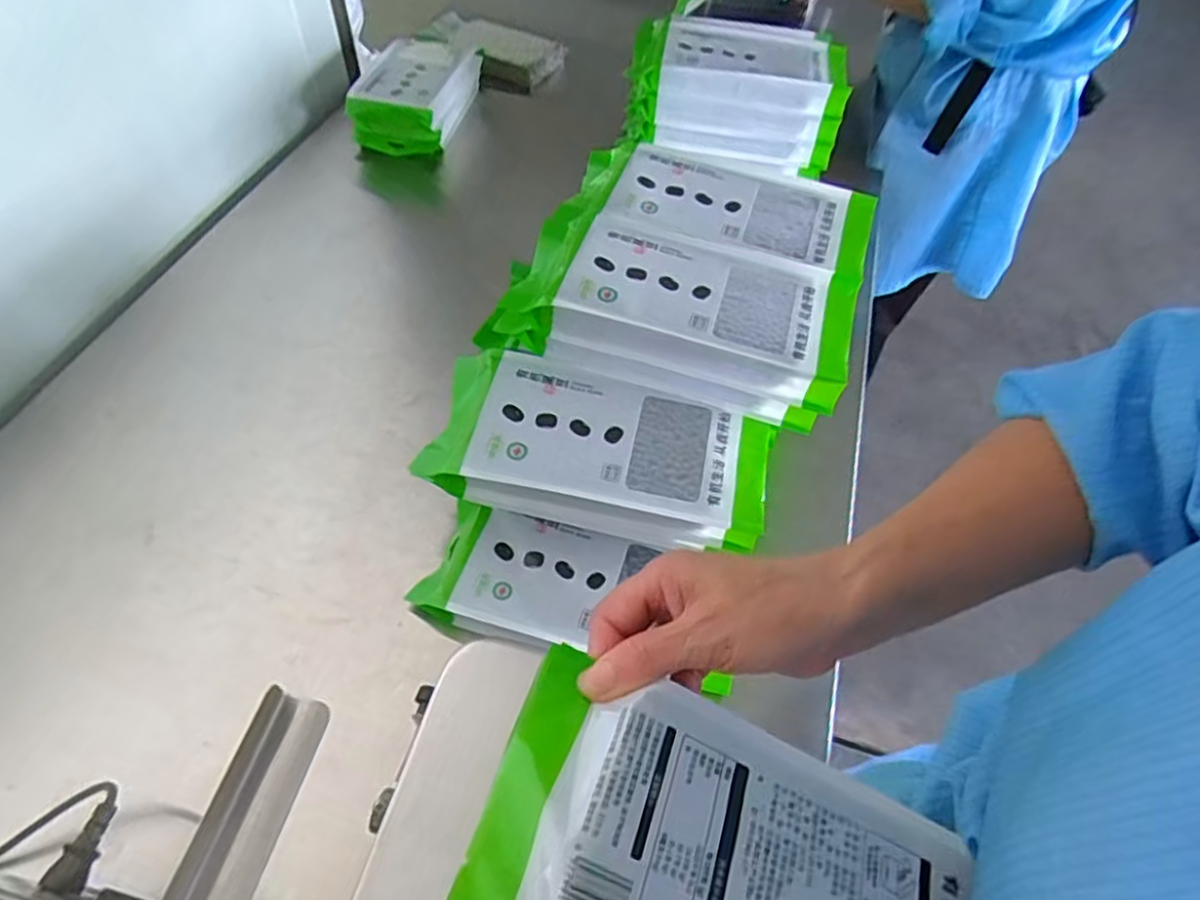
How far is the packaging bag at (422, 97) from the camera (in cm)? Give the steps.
Edges: (345, 98), (475, 98)
Real span ≈ 19.0 cm
Span in the image = 475 − 345 = 130 px
Focal length ≈ 700 px
Depth = focal length × real span / span in the image = 700 × 19.0 / 130 = 102.3 cm
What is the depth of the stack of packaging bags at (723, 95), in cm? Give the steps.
Edges: (629, 65), (845, 110)
Real span ≈ 29.3 cm
Span in the image = √((845 − 629)² + (110 − 65)²) = 221 px
Depth = focal length × real span / span in the image = 700 × 29.3 / 221 = 92.8 cm
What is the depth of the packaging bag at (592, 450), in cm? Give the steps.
Edges: (427, 443), (764, 527)
Real span ≈ 27.5 cm
Span in the image = √((764 − 427)² + (527 − 443)²) = 347 px
Depth = focal length × real span / span in the image = 700 × 27.5 / 347 = 55.5 cm
